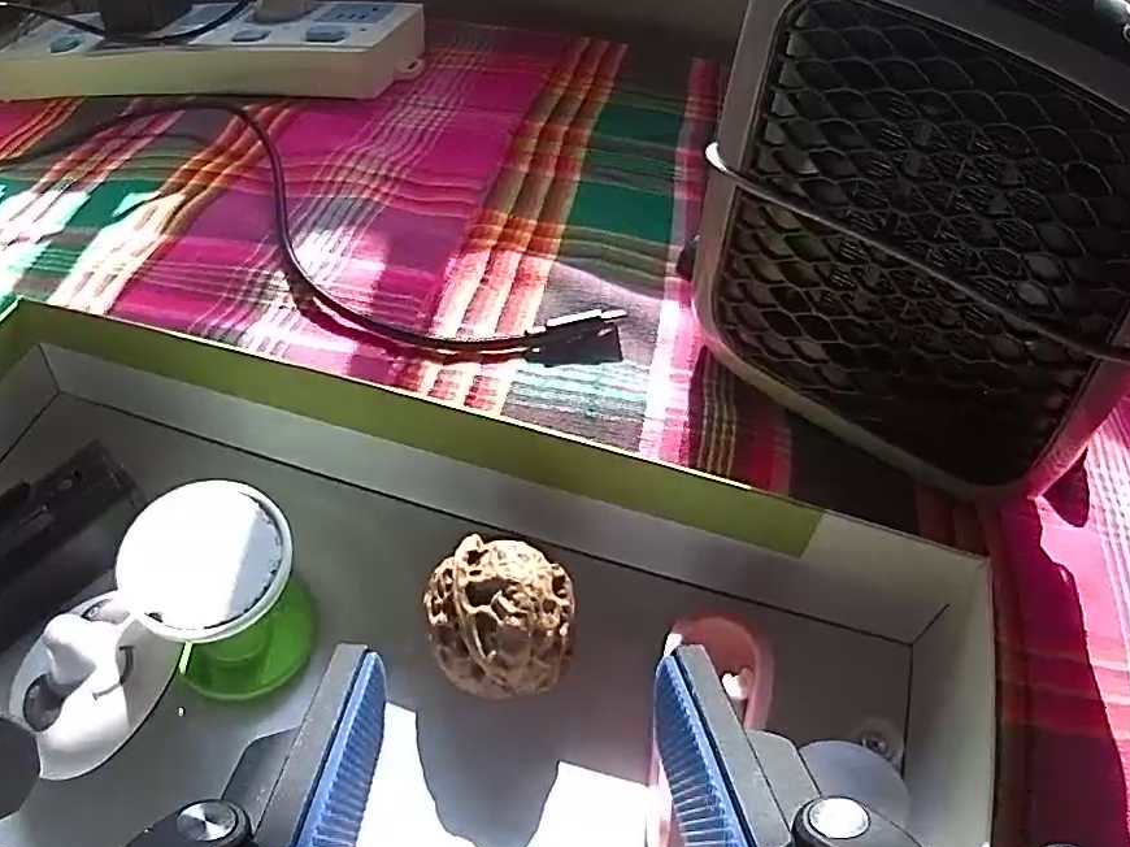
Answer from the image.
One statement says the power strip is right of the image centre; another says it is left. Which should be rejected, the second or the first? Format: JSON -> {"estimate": "the first"}
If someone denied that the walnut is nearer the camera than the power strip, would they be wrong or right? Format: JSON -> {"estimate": "wrong"}
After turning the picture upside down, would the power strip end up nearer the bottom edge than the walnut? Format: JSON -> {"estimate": "yes"}
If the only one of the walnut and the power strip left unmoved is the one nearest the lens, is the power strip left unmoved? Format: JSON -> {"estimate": "no"}
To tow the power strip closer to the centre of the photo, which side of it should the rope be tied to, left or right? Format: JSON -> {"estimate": "right"}
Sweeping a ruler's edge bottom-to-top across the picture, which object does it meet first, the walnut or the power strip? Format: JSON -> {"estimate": "the walnut"}
